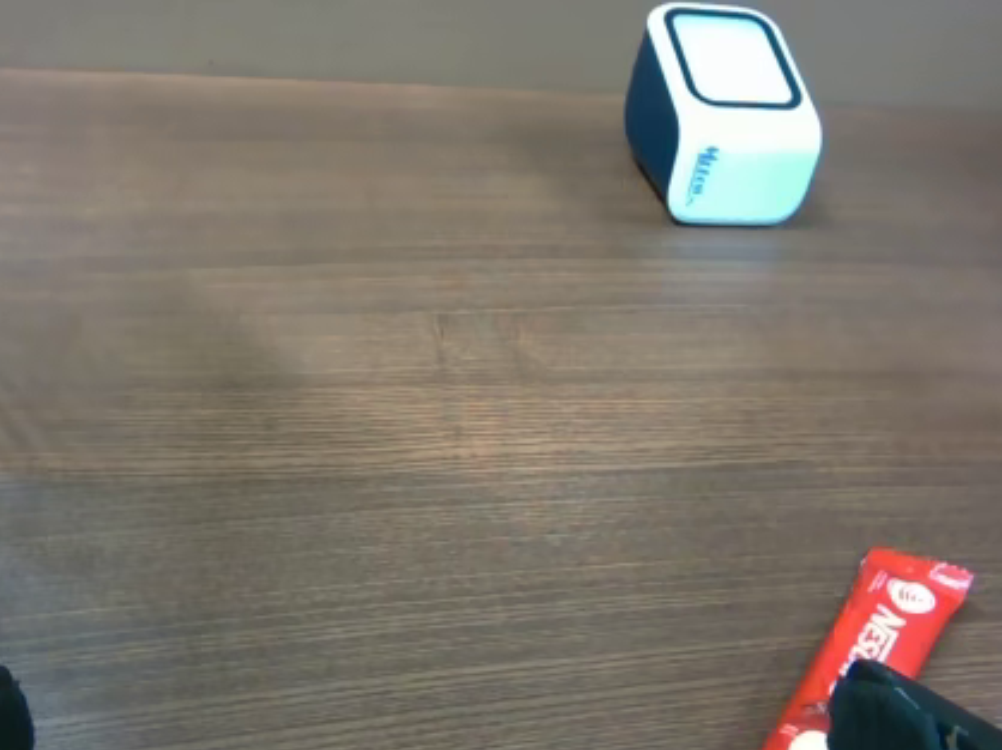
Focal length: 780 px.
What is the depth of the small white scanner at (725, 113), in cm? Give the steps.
Actual size ~ 11.4 cm
Opposite edges: (626, 113), (816, 113)
Size in pixels = 816 - 626 = 190 px
Distance from the camera = focal length * actual size / size in pixels = 780 * 11.4 / 190 = 46.8 cm
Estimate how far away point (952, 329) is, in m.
0.41
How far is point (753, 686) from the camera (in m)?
0.25
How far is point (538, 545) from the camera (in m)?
0.28
